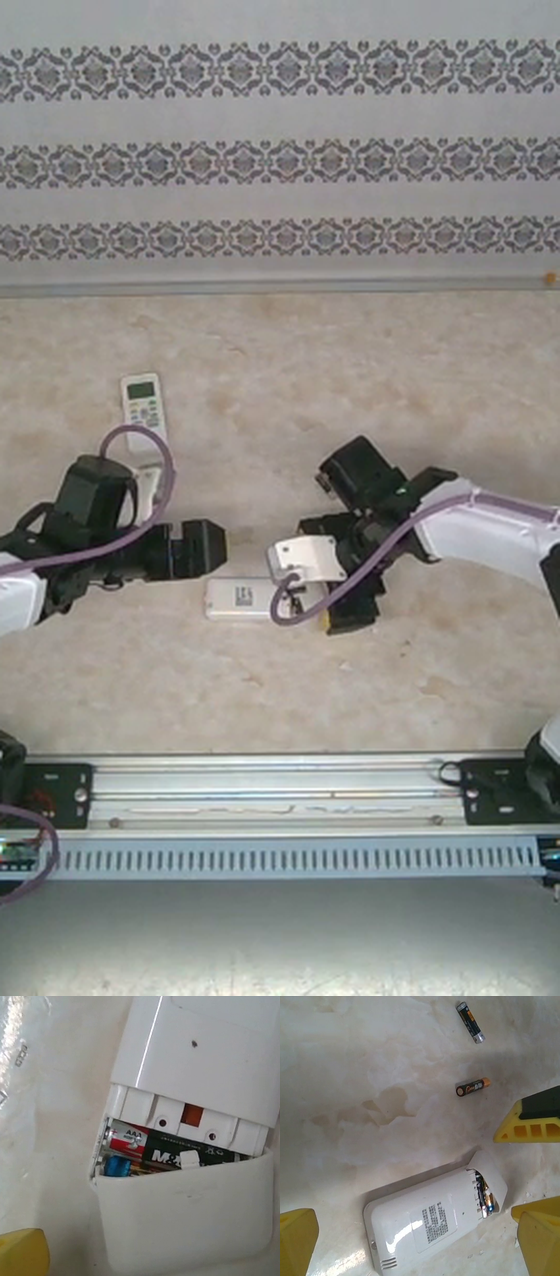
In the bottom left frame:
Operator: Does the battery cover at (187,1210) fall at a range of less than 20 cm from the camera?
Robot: yes
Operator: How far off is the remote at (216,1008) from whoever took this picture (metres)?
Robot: Somewhere near 0.096 m.
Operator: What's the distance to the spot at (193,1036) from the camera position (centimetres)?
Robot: I'd estimate 9.7 cm.
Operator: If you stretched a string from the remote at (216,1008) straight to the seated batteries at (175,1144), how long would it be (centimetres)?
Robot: Straight line: 4.4 cm.
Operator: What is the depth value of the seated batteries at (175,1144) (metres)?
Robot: About 0.104 m.
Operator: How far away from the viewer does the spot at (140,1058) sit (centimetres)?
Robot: That's 9.8 cm.
